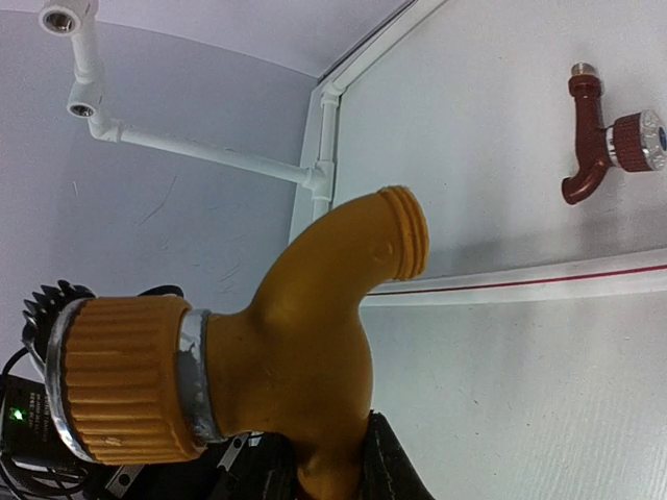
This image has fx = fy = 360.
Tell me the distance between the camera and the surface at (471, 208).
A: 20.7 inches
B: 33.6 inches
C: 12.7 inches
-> C: 12.7 inches
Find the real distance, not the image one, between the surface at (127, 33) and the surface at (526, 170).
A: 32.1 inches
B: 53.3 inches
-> A: 32.1 inches
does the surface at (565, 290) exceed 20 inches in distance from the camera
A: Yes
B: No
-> B: No
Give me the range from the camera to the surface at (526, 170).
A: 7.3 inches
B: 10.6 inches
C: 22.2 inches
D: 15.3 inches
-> B: 10.6 inches
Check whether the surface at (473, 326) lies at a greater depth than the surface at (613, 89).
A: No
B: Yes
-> B: Yes
